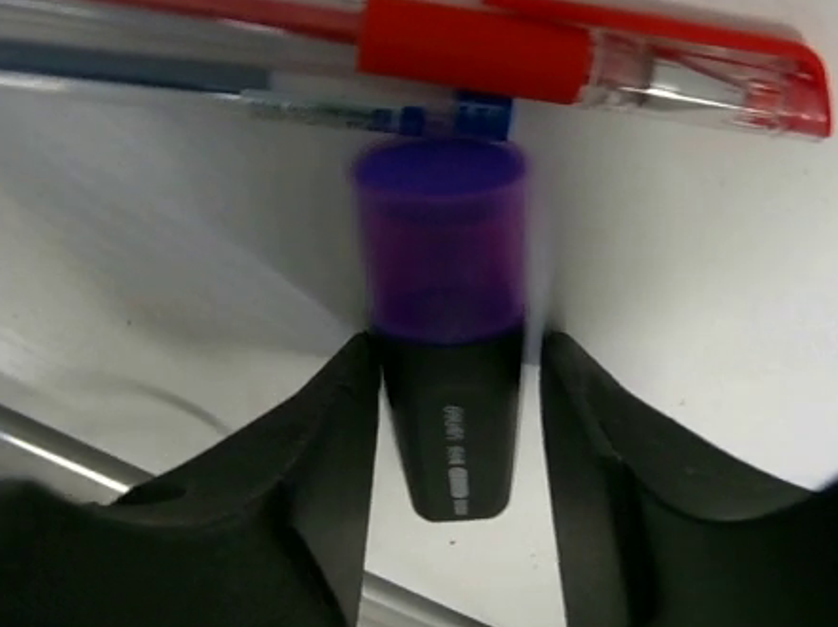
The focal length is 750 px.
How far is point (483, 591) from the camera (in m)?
0.23
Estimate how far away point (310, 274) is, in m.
0.13
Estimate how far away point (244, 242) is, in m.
0.13
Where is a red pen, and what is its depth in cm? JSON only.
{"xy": [521, 46], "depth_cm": 9.6}
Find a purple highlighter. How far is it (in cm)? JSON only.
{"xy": [441, 200], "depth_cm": 10.8}
